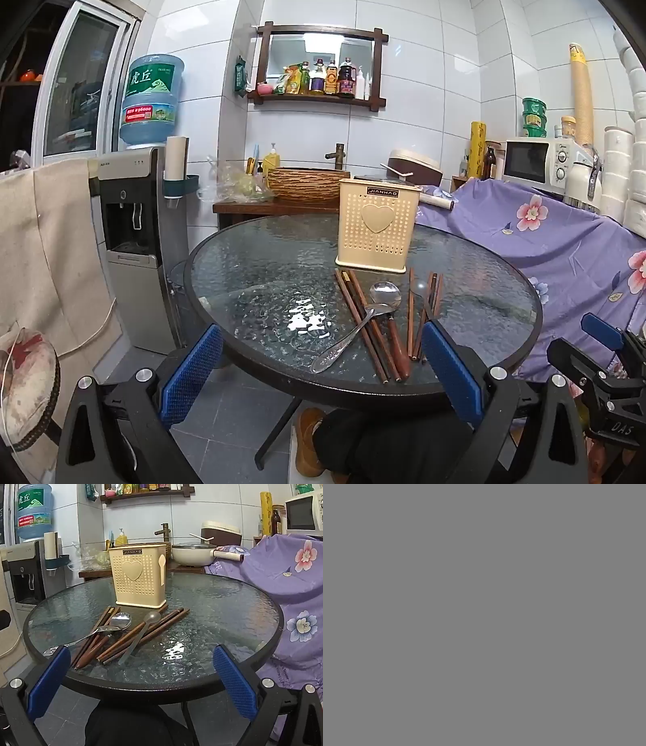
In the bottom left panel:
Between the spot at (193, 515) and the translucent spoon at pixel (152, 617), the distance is 121.3 cm.
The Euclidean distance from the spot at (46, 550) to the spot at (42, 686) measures 108.5 cm.
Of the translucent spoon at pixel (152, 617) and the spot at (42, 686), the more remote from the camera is the translucent spoon at pixel (152, 617).
